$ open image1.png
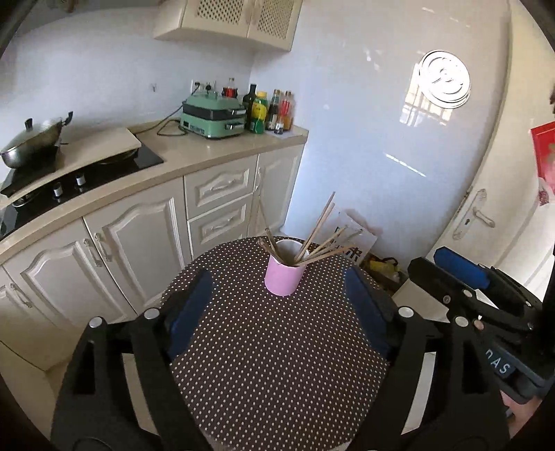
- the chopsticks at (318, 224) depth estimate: 44.5 cm
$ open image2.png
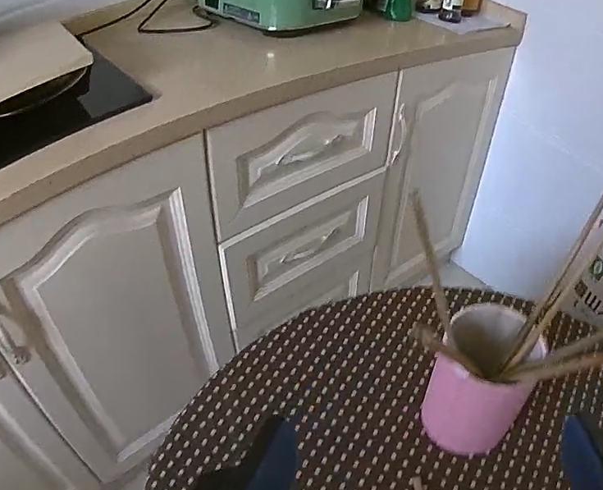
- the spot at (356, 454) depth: 39.3 cm
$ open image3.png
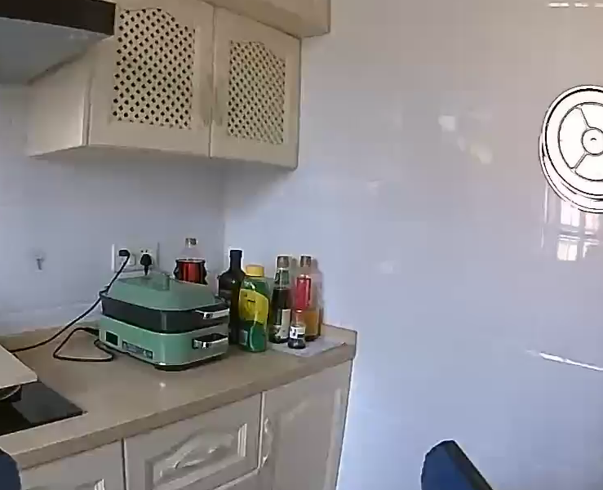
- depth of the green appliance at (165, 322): 113.3 cm
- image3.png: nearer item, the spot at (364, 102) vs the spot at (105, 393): The spot at (105, 393)
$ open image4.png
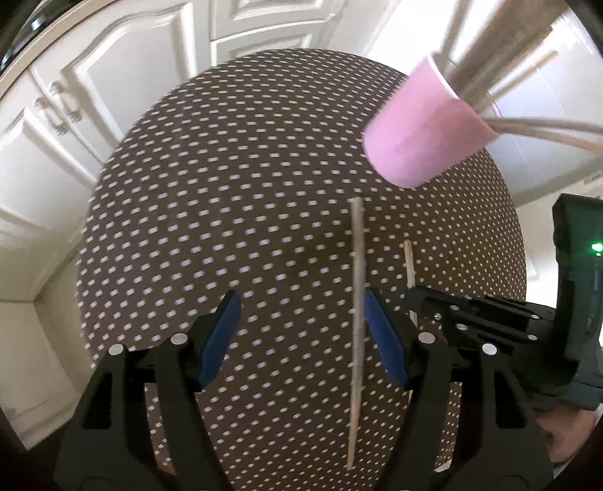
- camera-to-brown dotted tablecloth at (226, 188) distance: 16.8 cm
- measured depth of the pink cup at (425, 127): 13.2 cm
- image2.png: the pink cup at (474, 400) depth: 33.5 cm
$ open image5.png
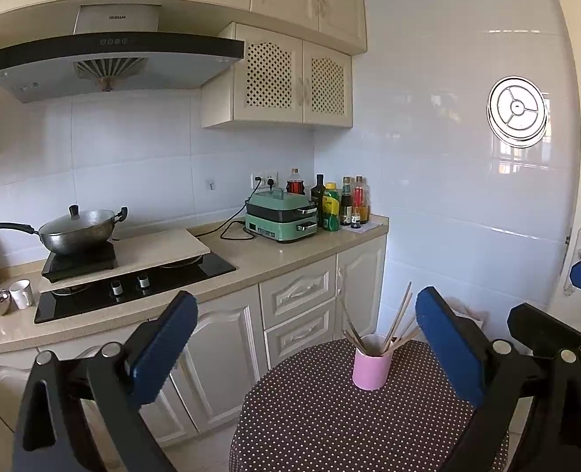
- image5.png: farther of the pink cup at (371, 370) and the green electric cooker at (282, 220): The green electric cooker
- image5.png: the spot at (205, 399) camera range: 91.3 cm
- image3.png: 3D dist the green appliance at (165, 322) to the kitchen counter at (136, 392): 18.7 cm
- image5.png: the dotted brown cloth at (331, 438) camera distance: 41.3 cm
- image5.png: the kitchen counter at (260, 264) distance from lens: 101.2 cm
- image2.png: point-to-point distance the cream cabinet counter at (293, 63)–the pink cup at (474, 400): 63.6 cm
